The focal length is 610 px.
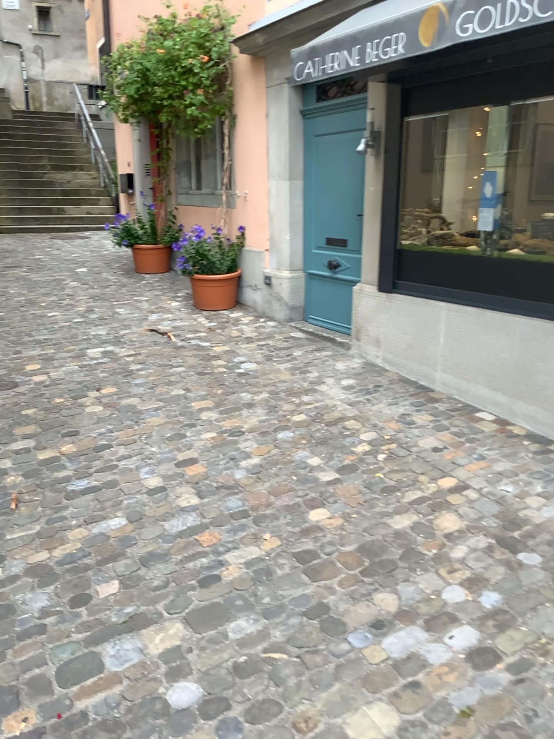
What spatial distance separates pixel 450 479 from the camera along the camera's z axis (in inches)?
117

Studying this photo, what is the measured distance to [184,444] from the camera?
331cm

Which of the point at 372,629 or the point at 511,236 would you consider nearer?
the point at 372,629

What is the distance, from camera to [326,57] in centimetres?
345

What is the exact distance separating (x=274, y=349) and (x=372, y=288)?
93 centimetres

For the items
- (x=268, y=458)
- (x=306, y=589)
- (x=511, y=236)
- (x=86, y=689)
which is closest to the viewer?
(x=86, y=689)

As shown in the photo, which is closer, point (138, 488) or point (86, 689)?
point (86, 689)

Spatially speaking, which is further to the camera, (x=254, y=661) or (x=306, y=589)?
(x=306, y=589)

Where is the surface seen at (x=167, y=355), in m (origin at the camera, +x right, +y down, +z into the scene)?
(-0.83, -0.05, 4.69)

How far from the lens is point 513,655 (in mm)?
1943

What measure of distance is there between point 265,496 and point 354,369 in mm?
1806

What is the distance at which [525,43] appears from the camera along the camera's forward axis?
2.66m

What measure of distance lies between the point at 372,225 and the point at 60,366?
8.12ft

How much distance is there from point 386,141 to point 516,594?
309cm

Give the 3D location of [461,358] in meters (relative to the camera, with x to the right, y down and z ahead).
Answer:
(1.17, -0.02, 3.87)

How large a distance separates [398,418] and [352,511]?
40.8 inches

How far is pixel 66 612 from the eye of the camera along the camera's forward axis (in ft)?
7.00

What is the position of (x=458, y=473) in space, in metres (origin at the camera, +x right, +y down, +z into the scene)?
(0.90, 0.55, 3.02)

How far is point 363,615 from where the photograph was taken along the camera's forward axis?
2.12 metres

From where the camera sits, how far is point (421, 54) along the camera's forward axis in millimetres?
2980

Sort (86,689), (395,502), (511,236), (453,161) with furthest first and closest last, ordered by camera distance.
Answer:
(453,161) > (511,236) > (395,502) > (86,689)

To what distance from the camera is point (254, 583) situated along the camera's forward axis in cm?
228

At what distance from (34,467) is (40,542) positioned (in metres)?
0.65
